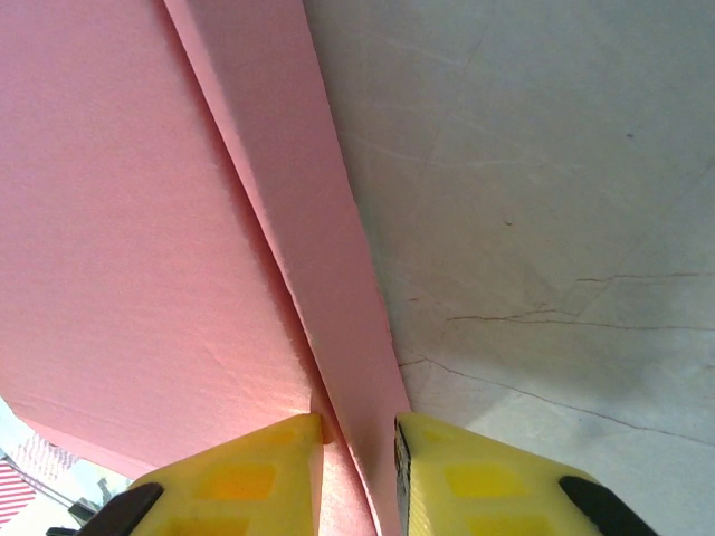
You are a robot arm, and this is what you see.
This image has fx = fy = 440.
(1) How far does the spot at pixel (558,79) lie from the point of view of this shot? Roughly is fine.
Solution: 6cm
(2) Check whether the distance from the camera to the spot at pixel (464,162) exceeds 10cm.
Solution: No
(3) The spot at pixel (263,131) is how far from the camera? Roughly is fine.
Solution: 7cm
(4) distance from camera to the spot at pixel (431,30)? Roughly is fine.
Solution: 7cm
(5) How far away from the viewer does the spot at pixel (695,200) sit? Roughly is fine.
Solution: 6cm
(6) From where this photo was taken, how far away is the spot at pixel (583,395)? Roughly is fine.
Solution: 9cm
